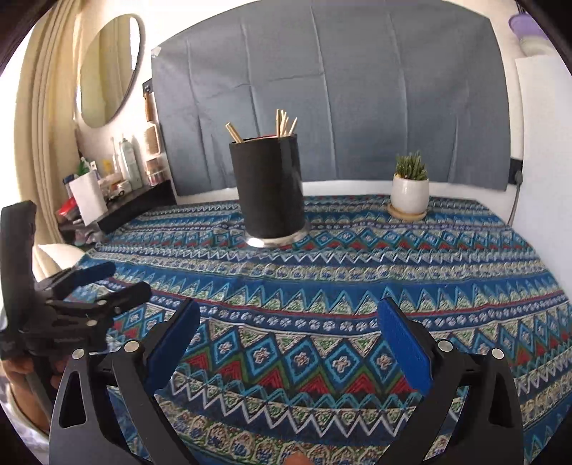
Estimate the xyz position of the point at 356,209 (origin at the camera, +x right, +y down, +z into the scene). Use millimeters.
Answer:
(145, -58, 427)

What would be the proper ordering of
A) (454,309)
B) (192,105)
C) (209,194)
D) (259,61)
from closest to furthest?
1. (454,309)
2. (259,61)
3. (192,105)
4. (209,194)

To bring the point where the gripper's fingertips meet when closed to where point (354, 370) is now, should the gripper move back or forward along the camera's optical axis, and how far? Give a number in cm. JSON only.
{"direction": "forward", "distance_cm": 2.2}

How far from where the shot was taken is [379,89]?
1.406 ft

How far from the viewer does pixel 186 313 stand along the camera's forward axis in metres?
0.09

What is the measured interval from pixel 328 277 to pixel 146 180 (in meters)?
0.83

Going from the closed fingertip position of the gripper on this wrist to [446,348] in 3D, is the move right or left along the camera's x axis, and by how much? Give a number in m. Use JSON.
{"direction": "right", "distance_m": 0.061}

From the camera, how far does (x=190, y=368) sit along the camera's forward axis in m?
0.17

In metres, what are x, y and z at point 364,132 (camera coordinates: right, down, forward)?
(0.206, -0.276, 0.501)

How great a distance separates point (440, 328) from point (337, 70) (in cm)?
58.6

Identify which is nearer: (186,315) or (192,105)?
(186,315)

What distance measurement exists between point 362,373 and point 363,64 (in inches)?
24.65

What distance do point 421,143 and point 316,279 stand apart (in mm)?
491

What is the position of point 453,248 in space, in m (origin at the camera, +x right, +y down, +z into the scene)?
(0.259, 0.015, 0.267)

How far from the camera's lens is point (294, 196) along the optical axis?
12.94 inches

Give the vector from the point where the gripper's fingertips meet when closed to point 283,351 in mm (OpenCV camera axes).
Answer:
(-3, 66, 50)

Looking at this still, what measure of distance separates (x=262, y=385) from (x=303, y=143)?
56.0 cm

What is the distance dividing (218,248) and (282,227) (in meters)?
0.12

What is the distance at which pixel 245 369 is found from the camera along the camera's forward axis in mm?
165

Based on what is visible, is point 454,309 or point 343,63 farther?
point 343,63

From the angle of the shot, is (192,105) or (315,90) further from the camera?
(192,105)

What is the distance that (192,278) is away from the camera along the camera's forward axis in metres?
0.29

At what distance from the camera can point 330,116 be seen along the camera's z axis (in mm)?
501

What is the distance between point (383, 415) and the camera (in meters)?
0.11

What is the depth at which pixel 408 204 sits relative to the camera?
1.155 feet

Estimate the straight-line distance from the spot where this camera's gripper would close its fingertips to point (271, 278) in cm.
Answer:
14.7

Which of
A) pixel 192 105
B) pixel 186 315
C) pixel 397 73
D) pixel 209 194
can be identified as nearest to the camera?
pixel 186 315
